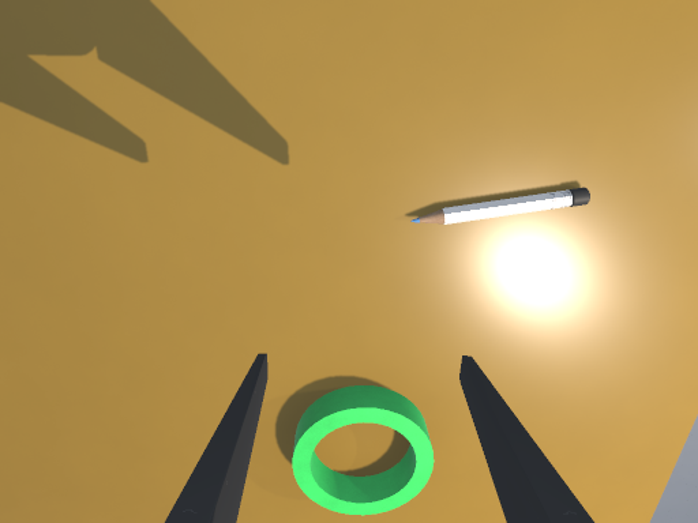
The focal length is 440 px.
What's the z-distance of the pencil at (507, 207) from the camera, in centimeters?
26.1 centimeters
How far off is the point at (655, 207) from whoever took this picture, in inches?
10.8 inches
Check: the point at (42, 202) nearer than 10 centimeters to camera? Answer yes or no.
no
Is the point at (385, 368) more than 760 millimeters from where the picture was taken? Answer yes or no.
no
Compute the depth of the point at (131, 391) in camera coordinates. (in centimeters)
31.4 centimeters
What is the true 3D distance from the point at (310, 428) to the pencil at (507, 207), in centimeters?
19.4 centimeters
